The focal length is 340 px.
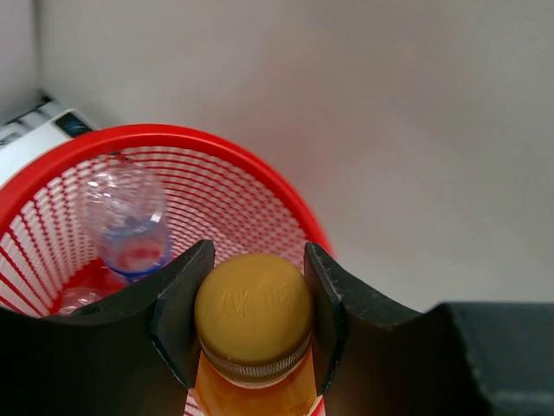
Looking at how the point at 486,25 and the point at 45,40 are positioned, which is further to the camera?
the point at 45,40

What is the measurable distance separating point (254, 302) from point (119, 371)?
4.7 centimetres

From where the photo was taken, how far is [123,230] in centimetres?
28.1

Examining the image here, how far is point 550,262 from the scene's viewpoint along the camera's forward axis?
32.7cm

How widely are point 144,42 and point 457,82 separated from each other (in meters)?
0.306

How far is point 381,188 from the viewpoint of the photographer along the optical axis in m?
0.353

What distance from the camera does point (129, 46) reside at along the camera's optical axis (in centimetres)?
36.8

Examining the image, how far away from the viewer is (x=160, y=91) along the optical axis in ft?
1.282

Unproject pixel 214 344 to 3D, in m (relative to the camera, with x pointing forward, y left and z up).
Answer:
(0.097, 0.016, -0.038)

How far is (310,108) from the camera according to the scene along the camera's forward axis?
328 mm

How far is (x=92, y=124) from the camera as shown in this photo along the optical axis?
1.556 feet

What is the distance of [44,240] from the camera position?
248mm

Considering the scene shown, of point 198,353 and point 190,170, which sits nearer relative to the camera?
point 198,353

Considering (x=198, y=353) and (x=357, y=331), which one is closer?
(x=357, y=331)

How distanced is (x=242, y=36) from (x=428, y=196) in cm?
23.4

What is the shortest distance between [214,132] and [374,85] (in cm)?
18.9

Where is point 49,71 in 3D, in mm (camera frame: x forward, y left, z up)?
(440, 289, 183)

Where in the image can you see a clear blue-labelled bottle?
(125,221)
